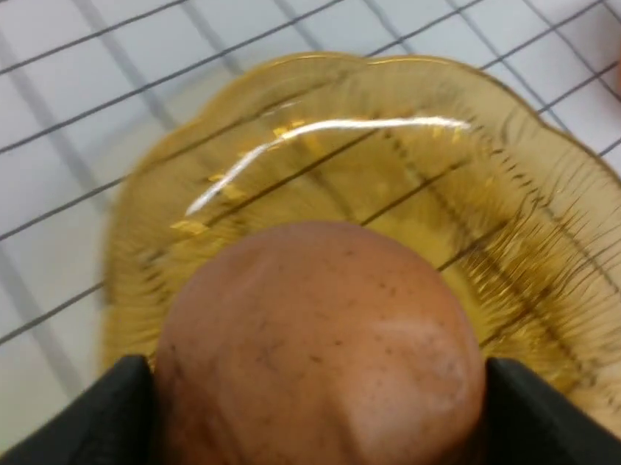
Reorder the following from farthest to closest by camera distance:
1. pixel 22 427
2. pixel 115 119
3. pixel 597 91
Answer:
pixel 597 91 > pixel 115 119 > pixel 22 427

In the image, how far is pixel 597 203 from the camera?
0.323m

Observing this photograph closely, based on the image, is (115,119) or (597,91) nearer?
(115,119)

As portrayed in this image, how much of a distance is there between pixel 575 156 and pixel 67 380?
0.253 metres

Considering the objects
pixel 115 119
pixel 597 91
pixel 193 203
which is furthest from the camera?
pixel 597 91

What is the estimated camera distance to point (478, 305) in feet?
1.052

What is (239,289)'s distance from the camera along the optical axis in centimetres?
9.7

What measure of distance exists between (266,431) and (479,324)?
244mm

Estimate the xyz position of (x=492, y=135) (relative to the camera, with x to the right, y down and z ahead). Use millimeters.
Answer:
(92, -49, 337)

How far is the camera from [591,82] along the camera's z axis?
406 millimetres

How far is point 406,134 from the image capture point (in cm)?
34.2

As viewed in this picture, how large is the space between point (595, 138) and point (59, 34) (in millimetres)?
299

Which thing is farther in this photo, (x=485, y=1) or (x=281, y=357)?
(x=485, y=1)

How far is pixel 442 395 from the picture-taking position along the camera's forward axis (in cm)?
9.3

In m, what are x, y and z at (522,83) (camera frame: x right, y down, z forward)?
(0.125, -0.088, 0.394)

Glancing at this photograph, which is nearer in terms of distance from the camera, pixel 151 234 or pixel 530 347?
pixel 151 234

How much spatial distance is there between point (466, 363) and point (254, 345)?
0.032 m

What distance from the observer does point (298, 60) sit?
310 millimetres

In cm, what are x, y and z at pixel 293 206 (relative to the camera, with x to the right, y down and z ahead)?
(-0.8, -1.2, 32.1)

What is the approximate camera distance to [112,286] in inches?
9.85

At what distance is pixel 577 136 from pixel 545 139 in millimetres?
68

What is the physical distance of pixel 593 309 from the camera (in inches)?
12.56

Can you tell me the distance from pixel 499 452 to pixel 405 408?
0.025 metres
